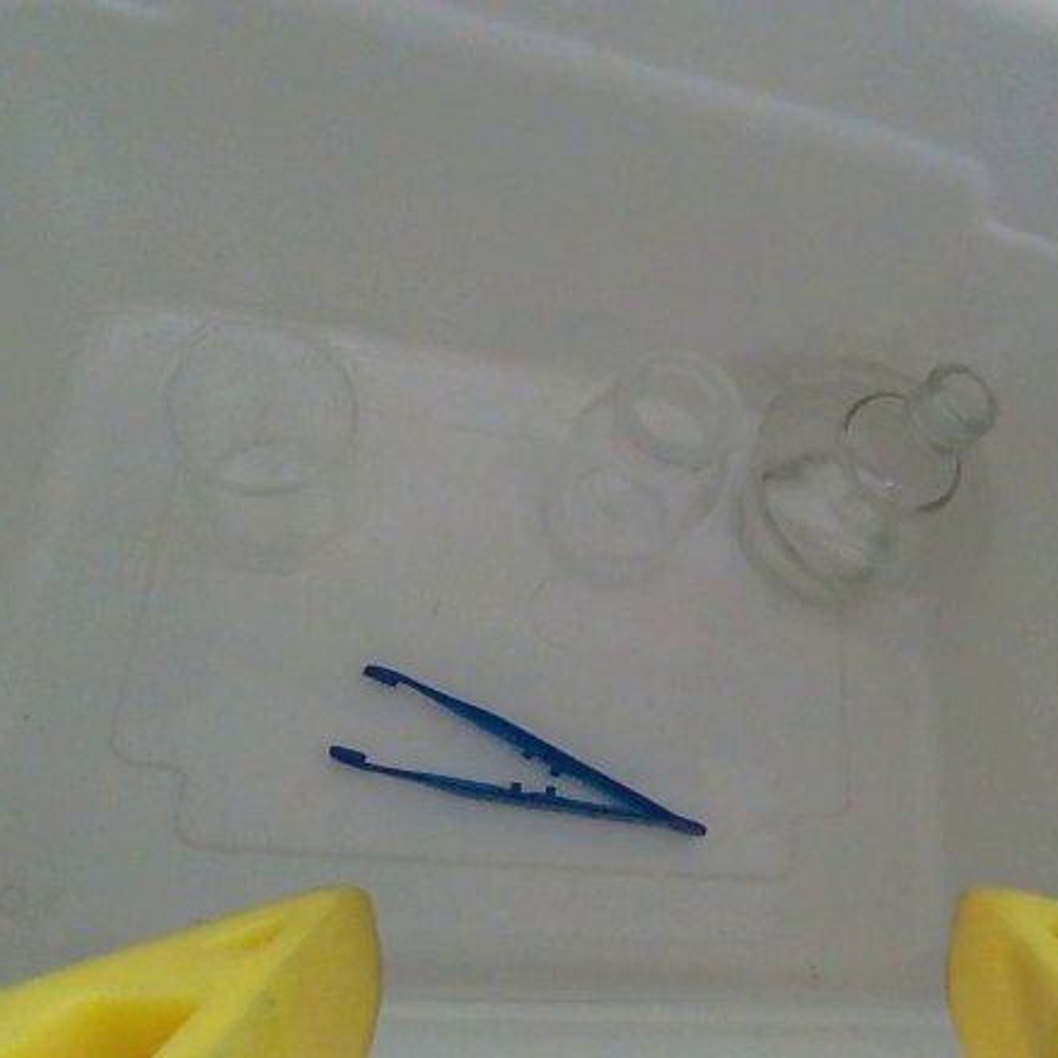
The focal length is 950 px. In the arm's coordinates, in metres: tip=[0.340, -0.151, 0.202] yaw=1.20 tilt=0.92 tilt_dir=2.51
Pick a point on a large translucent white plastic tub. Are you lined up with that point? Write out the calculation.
Large translucent white plastic tub: pixel (919, 211)
Where the gripper would land if lowered vertically: (439, 984)
Offset right in the picture ≈ 0.103 m
Offset up in the picture ≈ 0.199 m
Picture right, in the arm's axes = (cos(yaw), sin(yaw)) = (cos(1.20), sin(1.20)) = (0.362, 0.932)
Picture up, in the arm's axes = (-sin(yaw), cos(yaw)) = (-0.932, 0.362)
Move = offset right × picture right + offset up × picture up = 0.103 × (0.362, 0.932) + 0.199 × (-0.932, 0.362) = (-0.148, 0.168) m
Target = tip + move = (0.340, -0.151) + (-0.148, 0.168) = (0.192, 0.017) m
Length of the move = √((-0.148)² + 0.168²) = 0.224 m
Lined up (within 0.02 m)? 0.224 ≥ 0.02, so no
